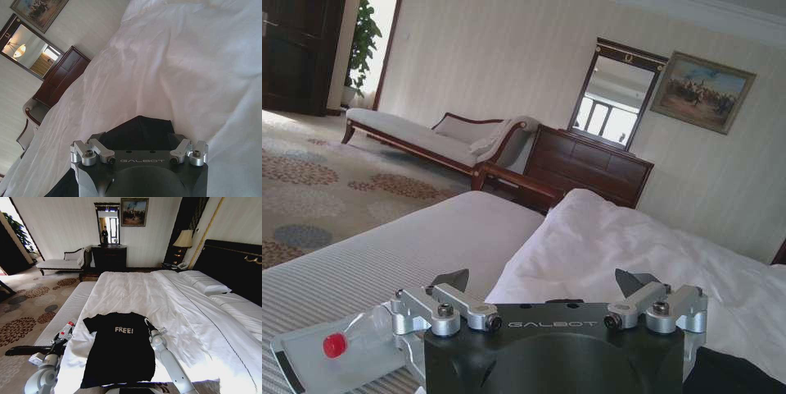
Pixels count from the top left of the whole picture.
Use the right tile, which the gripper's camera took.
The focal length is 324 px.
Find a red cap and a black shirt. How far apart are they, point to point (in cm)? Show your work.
Red cap: at (336, 345), depth ≈ 46.1 cm
Black shirt: at (733, 373), depth ≈ 46.0 cm
Difference in the image plane ≈ 57.2 cm
Depth difference = 46.1 - 46.0 = 0.1 cm
Straight-line distance = √(difference in the image plane² + depth difference²) = √(57.2² + 0.1²) = 57.2 cm
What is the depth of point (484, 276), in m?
0.872
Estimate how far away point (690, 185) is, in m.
3.391
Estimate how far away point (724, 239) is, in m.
3.399
